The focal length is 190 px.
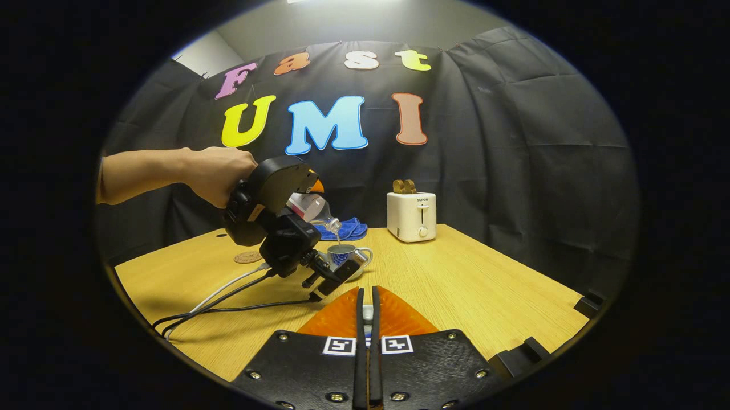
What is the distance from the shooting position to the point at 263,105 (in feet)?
2.133

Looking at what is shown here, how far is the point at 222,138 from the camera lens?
63.3cm

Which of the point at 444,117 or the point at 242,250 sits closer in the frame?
the point at 242,250

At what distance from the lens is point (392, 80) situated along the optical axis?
69.1cm

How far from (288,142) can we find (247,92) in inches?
20.41

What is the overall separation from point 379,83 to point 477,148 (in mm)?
583

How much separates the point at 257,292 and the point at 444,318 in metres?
0.322

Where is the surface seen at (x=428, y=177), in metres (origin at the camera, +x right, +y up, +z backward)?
(0.279, 0.165, -0.772)

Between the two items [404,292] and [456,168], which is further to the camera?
[456,168]

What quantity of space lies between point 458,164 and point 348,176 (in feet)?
1.645

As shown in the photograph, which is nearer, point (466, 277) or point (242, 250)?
point (466, 277)

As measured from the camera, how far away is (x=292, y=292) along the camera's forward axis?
0.282m

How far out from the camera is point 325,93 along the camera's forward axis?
681 millimetres

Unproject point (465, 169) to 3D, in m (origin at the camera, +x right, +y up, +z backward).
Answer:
(0.450, 0.203, -0.715)

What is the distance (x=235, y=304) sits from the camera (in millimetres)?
213

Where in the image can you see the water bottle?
(311, 208)

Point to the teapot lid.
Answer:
(368, 312)

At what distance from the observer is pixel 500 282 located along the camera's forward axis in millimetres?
248

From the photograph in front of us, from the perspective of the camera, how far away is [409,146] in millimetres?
747
